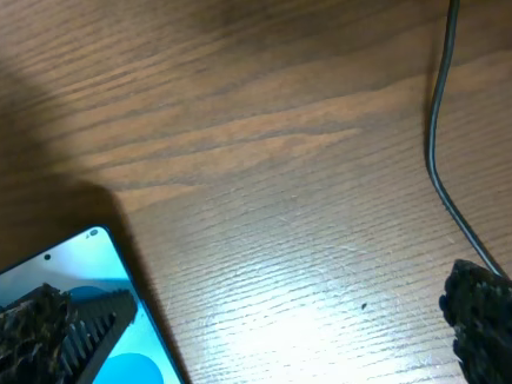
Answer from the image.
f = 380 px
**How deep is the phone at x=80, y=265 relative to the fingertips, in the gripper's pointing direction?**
10 cm

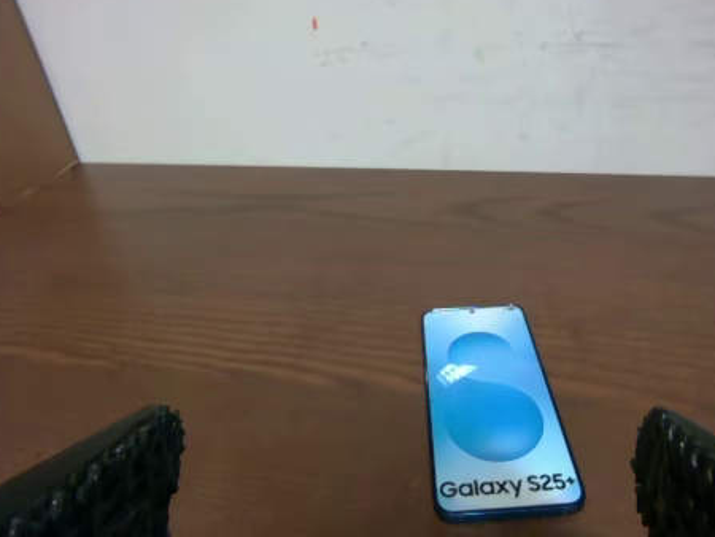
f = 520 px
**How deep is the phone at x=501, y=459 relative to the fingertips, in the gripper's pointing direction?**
12 cm

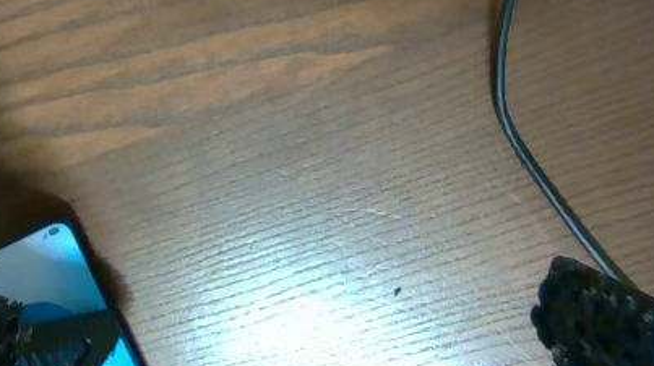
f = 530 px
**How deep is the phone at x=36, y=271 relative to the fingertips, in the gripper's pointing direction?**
11 cm

